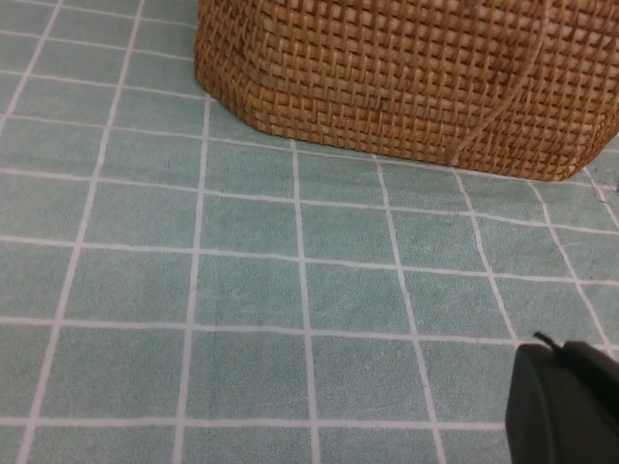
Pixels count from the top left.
### the point at column 88, row 171 or the point at column 92, row 398 nearer to camera
[A] the point at column 92, row 398 [B] the point at column 88, row 171
A

### Estimate depth: the point at column 536, row 292.
[A] 5.4 inches [B] 24.9 inches [C] 11.6 inches [D] 2.5 inches
C

### If you measured straight from the point at column 88, row 171 to the point at column 565, row 275 with a ruler, what would you get?
[A] 9.9 inches [B] 18.0 inches
A

### How far off is the point at column 80, row 280 from whoever took this picture?
[A] 9.3 inches [B] 18.7 inches
A

### What distance separates the point at column 278, row 82 from the camera?
[A] 11.9 inches [B] 6.4 inches [C] 3.5 inches [D] 1.9 inches
A

### Could you estimate how far the point at column 28, row 315 is from the camera?
[A] 4.4 inches [B] 2.2 inches [C] 17.3 inches [D] 8.7 inches
D

### I'd like the distance from the camera to the point at column 565, row 275.
[A] 12.2 inches [B] 7.9 inches
A

